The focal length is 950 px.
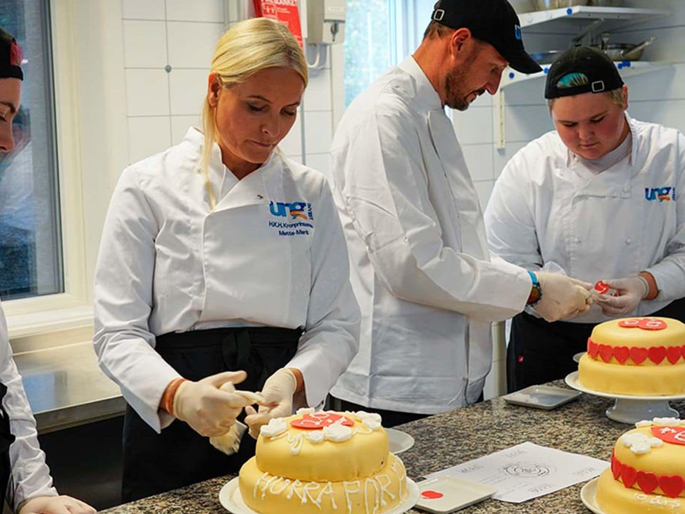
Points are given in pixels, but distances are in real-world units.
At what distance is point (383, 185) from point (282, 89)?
0.41m

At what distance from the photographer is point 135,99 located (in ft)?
9.25

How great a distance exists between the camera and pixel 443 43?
2.05m

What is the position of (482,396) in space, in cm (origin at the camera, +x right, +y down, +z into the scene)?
(33, 33, 223)

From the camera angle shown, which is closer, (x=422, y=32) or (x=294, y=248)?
(x=294, y=248)

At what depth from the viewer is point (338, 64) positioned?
326cm

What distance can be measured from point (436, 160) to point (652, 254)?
0.68 m

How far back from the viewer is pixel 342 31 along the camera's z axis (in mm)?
3199

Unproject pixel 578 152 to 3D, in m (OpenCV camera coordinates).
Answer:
(0.60, -0.27, 2.41)

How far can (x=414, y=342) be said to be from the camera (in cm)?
205

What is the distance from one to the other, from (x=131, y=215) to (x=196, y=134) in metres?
0.21

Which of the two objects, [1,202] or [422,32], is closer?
[1,202]

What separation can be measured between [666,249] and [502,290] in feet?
2.08

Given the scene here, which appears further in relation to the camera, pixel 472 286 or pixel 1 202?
pixel 1 202

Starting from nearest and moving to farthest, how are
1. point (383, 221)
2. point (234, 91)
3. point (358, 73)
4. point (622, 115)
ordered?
point (234, 91) → point (383, 221) → point (622, 115) → point (358, 73)

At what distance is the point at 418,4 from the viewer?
3975mm

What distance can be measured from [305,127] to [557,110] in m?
1.06

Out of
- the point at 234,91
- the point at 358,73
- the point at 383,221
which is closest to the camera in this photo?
the point at 234,91

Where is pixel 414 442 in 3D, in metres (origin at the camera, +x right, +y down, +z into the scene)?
(0.13, 0.32, 1.65)

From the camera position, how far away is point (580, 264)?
2.41 m

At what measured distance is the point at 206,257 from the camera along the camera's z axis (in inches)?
63.8

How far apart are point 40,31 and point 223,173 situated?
5.01 feet

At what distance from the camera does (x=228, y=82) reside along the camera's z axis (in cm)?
161
